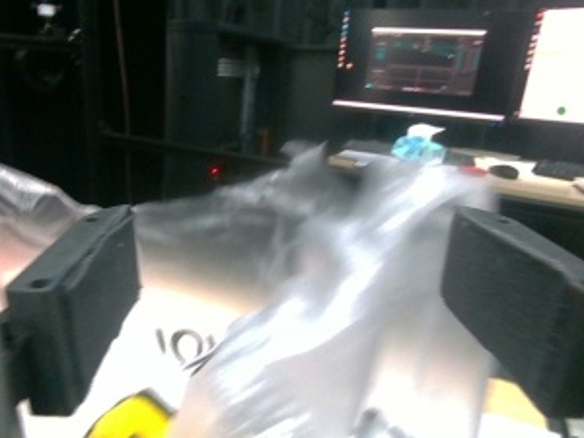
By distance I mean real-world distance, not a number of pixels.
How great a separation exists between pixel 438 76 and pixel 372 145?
0.34m

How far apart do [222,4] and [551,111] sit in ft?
5.00

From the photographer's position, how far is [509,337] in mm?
85

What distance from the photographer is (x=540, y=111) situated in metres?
1.41

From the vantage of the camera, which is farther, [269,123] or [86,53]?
[269,123]

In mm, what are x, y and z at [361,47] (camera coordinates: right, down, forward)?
(260, -652, 1631)

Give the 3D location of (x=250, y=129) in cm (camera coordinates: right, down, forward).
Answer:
(-20.9, -44.1, 207.5)

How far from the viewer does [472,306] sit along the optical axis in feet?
0.31

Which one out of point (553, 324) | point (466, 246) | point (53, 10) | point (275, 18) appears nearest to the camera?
point (553, 324)

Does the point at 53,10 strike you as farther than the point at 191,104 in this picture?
No

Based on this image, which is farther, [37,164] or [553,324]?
[37,164]

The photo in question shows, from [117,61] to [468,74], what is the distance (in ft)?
3.95

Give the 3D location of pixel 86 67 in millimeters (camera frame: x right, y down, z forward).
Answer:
(-682, -506, 1347)

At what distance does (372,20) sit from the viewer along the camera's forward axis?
1.59 meters

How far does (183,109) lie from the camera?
1.54 metres

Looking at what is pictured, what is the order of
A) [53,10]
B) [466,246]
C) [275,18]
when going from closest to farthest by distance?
[466,246], [53,10], [275,18]

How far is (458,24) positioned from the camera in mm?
1462

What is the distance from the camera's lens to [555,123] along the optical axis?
4.570ft

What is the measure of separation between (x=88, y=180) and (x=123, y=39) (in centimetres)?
50.2

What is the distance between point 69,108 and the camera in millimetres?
1386

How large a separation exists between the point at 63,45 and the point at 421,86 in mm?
1225

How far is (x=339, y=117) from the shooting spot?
1.94m

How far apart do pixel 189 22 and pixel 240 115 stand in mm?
614
